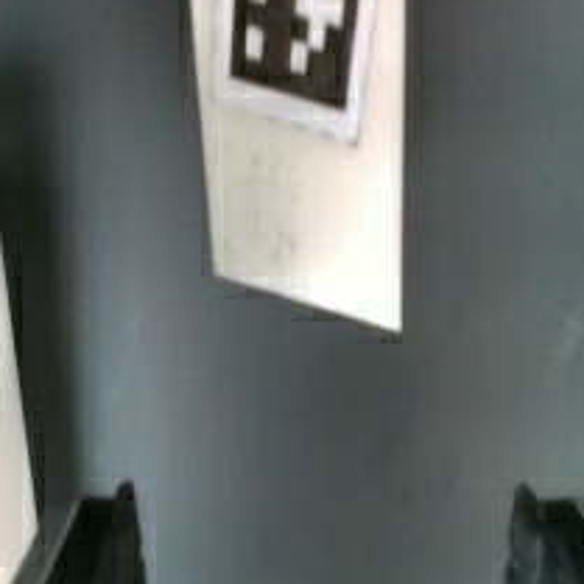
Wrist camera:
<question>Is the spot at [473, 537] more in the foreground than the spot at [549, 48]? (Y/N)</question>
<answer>N</answer>
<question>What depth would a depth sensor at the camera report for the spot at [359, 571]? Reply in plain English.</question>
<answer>Its depth is about 13.7 cm.</answer>
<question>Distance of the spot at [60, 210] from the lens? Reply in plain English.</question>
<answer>Approximately 11.3 cm.</answer>
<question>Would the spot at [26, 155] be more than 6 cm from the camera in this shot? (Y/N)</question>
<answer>Y</answer>
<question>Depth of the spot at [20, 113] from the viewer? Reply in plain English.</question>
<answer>The spot at [20, 113] sits about 10.8 cm away.</answer>
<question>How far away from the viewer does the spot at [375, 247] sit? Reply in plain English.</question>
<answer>I'd estimate 7.7 cm.</answer>
